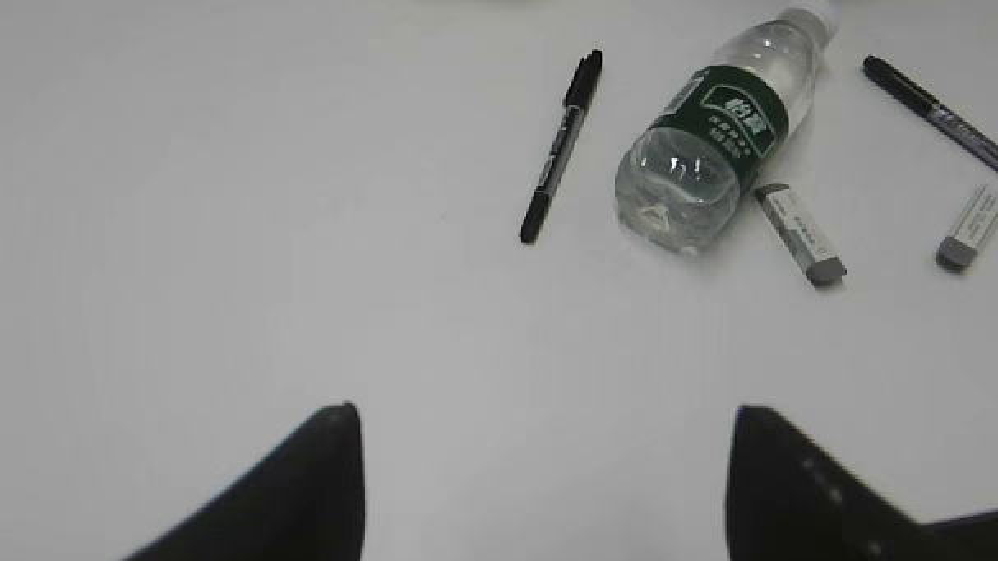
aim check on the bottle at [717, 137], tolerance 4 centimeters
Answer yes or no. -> no
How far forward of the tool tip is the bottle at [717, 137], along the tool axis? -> The fingertips would come level with the bottle at [717, 137] after a forward move of 272 millimeters.
